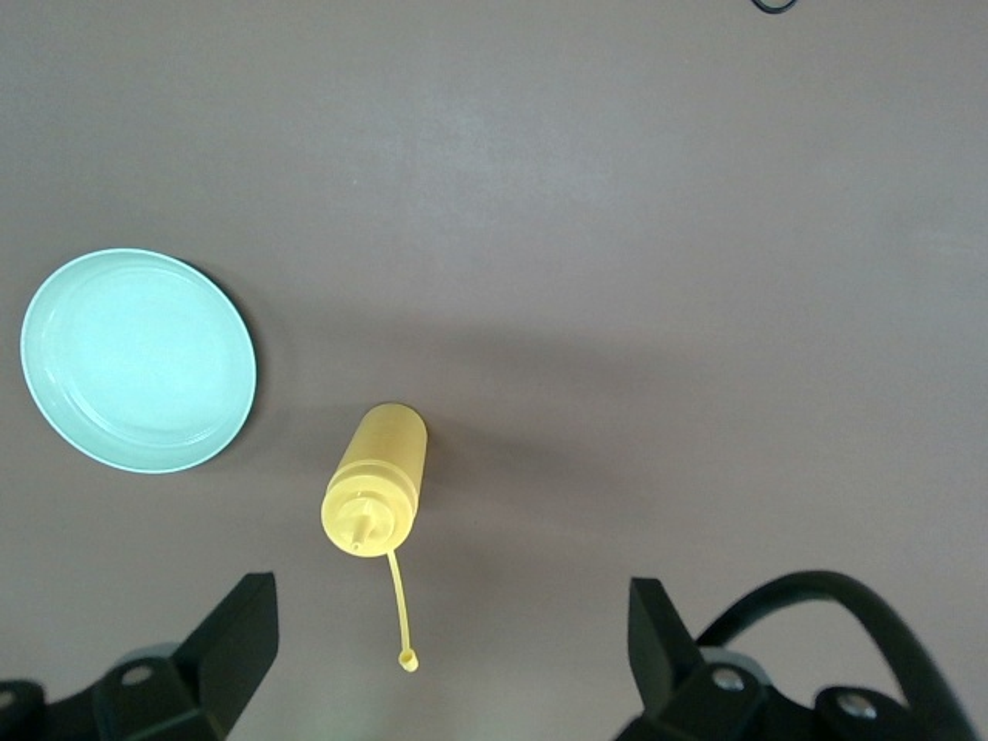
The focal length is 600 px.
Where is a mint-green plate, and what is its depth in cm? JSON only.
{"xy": [139, 362], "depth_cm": 53.2}
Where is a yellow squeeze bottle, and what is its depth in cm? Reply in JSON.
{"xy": [372, 493], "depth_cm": 41.0}
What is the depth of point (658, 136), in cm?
50.3
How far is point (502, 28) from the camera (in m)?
0.481
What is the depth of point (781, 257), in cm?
52.8
